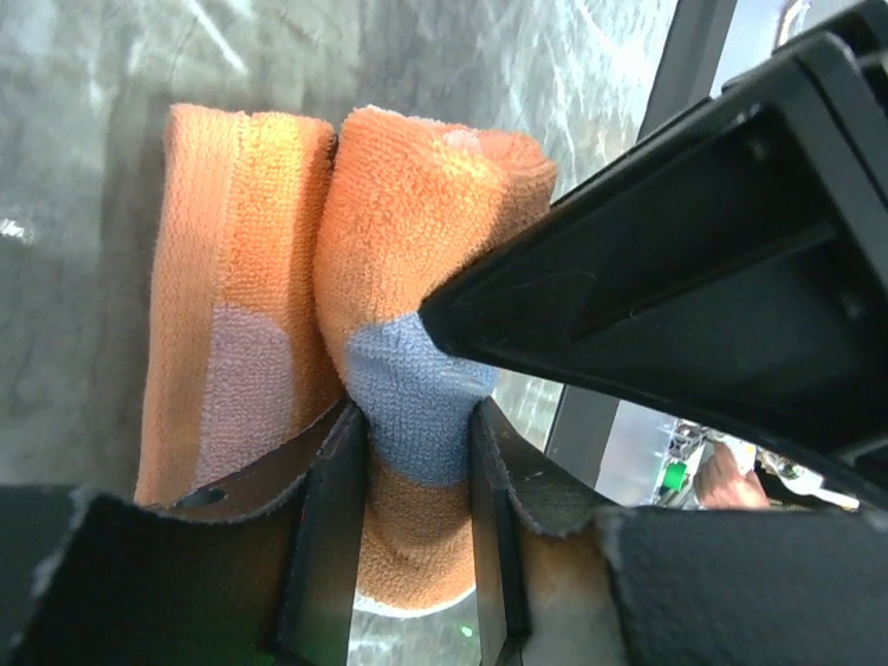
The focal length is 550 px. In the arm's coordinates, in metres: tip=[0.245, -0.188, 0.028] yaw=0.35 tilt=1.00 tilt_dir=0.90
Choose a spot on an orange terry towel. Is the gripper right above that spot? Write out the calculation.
Orange terry towel: pixel (242, 375)
Spot straight below the gripper: (356, 374)
Error right in the picture ~ -0.045 m
Error up in the picture ~ 0.023 m
Picture right, in the arm's axes = (cos(yaw), sin(yaw)) = (cos(0.35), sin(0.35)) = (0.939, 0.343)
Picture up, in the arm's axes = (-sin(yaw), cos(yaw)) = (-0.343, 0.939)
Move = error right * picture right + error up * picture up = -0.045 * (0.939, 0.343) + 0.023 * (-0.343, 0.939) = (-0.050, 0.006) m
Target = tip + move = (0.245, -0.188) + (-0.050, 0.006) = (0.195, -0.182) m
Length of the move = sqrt((-0.050)**2 + 0.006**2) = 0.050 m
Lined up (within 0.02 m)? 0.050 >= 0.02, so no
